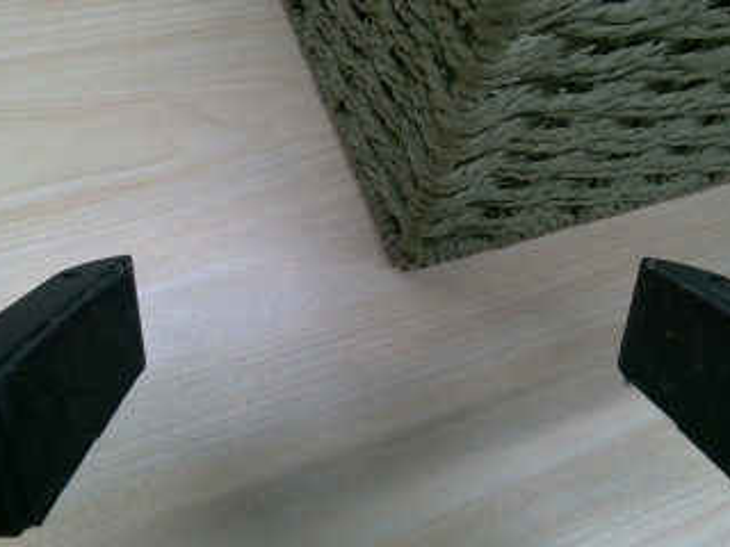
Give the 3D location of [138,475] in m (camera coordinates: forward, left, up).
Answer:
(0.113, 0.053, -0.047)

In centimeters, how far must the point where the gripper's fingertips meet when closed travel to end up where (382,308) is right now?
2.7

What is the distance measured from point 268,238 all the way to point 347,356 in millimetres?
43

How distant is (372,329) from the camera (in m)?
0.137

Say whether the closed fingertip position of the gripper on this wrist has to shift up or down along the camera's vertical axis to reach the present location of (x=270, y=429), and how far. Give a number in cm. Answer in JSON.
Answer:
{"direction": "down", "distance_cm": 3.1}

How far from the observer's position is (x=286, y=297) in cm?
13.9

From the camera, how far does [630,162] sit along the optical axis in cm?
13.8

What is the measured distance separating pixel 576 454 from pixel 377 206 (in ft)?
0.282

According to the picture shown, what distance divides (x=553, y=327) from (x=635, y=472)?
4.2 cm

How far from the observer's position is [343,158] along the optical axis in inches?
6.43

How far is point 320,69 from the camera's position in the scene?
0.170 meters

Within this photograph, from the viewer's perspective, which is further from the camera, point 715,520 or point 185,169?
point 185,169

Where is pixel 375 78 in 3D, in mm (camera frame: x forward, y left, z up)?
(128, -3, 51)

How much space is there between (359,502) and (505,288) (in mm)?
73

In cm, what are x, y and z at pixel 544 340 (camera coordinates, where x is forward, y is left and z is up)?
(14.2, -5.1, -1.9)

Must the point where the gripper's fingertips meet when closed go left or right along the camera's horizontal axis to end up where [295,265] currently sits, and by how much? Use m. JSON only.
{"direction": "left", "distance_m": 0.026}

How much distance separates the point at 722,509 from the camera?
127 millimetres

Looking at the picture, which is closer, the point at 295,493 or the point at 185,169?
the point at 295,493

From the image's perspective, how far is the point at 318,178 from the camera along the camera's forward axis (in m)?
0.158

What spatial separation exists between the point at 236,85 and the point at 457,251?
0.098 m

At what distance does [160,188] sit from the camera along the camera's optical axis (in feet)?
0.491

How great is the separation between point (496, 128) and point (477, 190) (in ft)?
0.068

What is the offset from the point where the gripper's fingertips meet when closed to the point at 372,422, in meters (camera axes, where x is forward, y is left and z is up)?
(0.012, 0.003, -0.030)

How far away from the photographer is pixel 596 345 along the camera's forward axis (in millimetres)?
144

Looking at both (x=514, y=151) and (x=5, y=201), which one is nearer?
(x=514, y=151)
